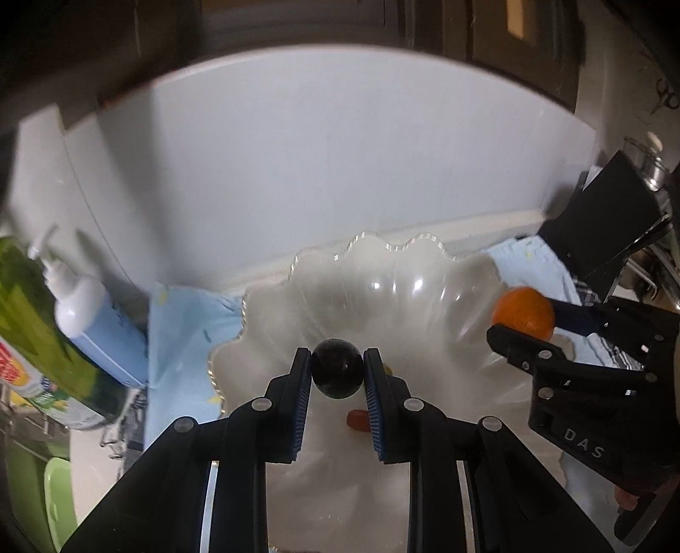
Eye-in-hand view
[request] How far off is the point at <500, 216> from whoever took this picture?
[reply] I'd estimate 315 mm.
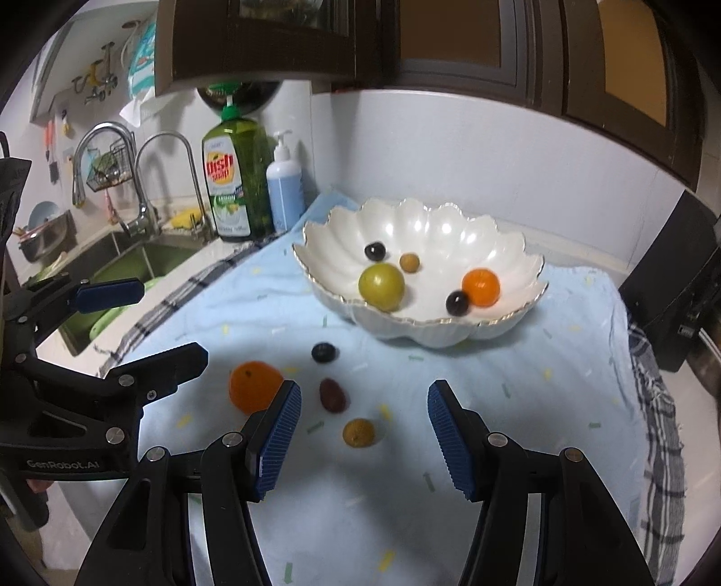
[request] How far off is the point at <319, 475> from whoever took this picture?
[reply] I'd estimate 167 mm.
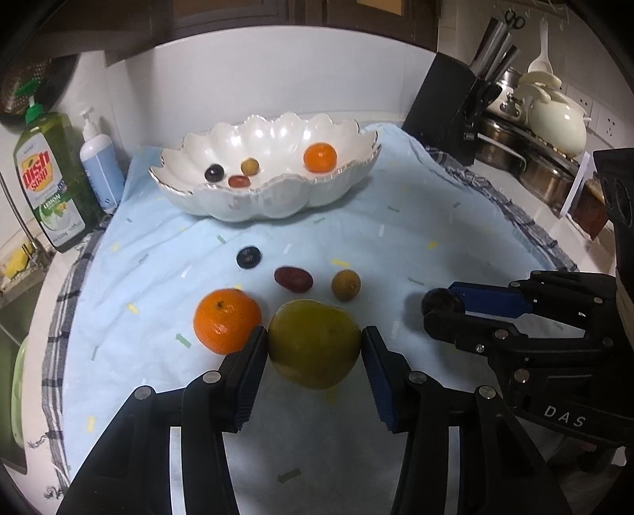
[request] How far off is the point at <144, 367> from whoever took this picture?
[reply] I'd estimate 138 mm.
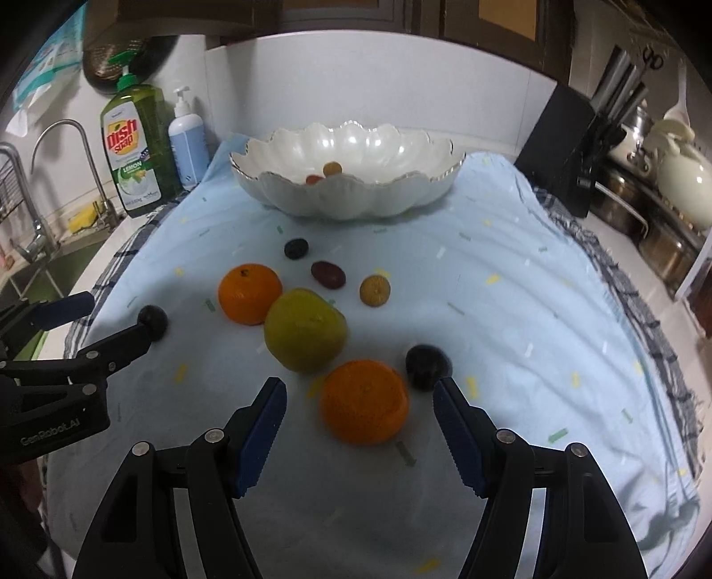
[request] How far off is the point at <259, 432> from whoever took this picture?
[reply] I'd estimate 80 mm.
